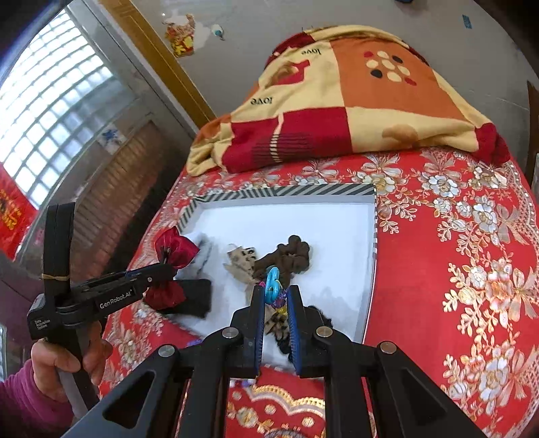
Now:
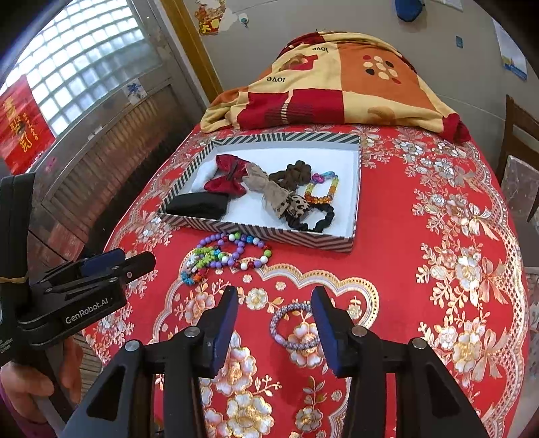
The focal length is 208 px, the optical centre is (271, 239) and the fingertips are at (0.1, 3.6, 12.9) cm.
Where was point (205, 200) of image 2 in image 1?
[189, 296]
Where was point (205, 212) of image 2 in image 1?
[190, 310]
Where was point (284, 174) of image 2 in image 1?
[274, 259]
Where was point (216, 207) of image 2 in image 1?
[199, 303]
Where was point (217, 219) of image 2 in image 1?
[202, 317]
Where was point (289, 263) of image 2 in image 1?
[280, 386]
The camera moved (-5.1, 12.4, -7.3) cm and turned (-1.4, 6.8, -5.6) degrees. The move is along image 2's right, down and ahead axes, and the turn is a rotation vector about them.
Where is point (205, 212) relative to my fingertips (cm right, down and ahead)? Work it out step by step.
In image 1: (190, 310)
Lens distortion: too large to triangulate
Estimated depth ~ 32.7 cm
Right of the camera ~ -10.7 cm
Down from the camera ~ -4.4 cm
Offset = (right, down, depth) - fingertips = (-10.7, -4.4, 32.7) - (0.1, 3.6, 12.9) = (-10.8, -8.0, 19.8) cm
Would the fingertips close on that exact spot? no
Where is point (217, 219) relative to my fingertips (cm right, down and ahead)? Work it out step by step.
In image 1: (202, 317)
Lens distortion: too large to triangulate
Estimated depth ~ 32.5 cm
Right of the camera ~ -8.6 cm
Down from the camera ~ -3.2 cm
Offset = (right, down, depth) - fingertips = (-8.6, -3.2, 32.5) - (0.1, 3.6, 12.9) = (-8.7, -6.8, 19.6) cm
Would the fingertips close on that exact spot? no
